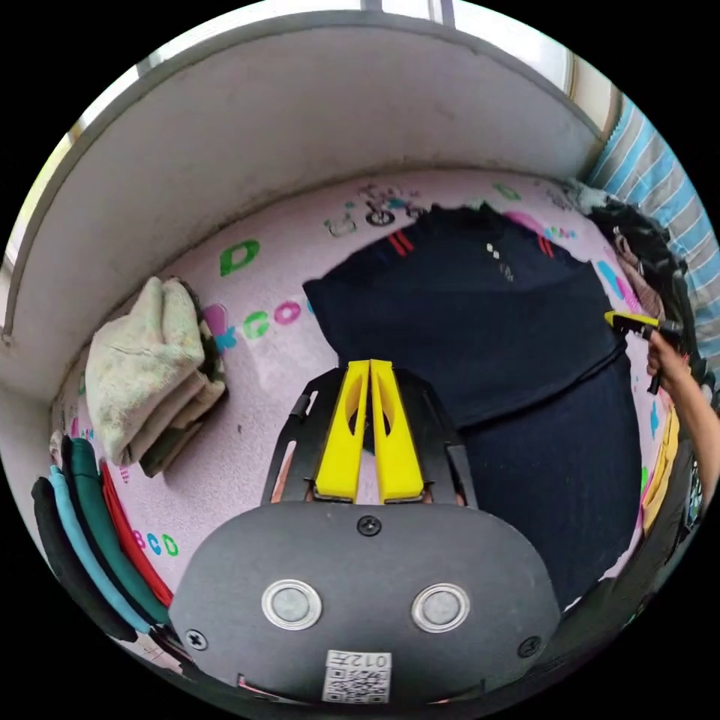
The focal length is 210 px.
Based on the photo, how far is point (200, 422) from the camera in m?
0.28

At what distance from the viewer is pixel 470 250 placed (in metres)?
0.36

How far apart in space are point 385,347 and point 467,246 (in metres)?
0.30

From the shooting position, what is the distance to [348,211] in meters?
0.43

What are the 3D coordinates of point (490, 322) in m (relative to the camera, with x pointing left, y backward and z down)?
(-0.208, -0.306, -0.071)

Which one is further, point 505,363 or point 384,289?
point 384,289

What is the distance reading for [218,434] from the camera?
0.29 m

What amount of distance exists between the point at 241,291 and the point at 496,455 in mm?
530

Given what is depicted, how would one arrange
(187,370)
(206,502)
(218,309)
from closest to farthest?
(187,370), (206,502), (218,309)

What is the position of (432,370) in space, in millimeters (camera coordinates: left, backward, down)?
(-96, -288, 8)

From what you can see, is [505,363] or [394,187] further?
[394,187]

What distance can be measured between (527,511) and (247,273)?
668mm

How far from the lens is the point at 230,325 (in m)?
0.35

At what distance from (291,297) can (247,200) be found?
1.308 feet

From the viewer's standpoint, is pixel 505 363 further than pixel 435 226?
No

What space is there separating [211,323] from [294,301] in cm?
18.7

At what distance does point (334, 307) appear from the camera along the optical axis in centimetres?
33.1

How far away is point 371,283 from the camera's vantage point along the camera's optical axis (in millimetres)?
346

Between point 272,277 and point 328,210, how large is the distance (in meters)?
0.23

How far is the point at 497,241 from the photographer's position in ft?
1.23

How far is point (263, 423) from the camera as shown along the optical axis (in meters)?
0.29

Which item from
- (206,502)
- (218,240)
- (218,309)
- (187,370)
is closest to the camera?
(187,370)

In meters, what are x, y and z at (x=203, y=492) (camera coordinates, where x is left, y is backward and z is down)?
(0.274, -0.259, 0.217)
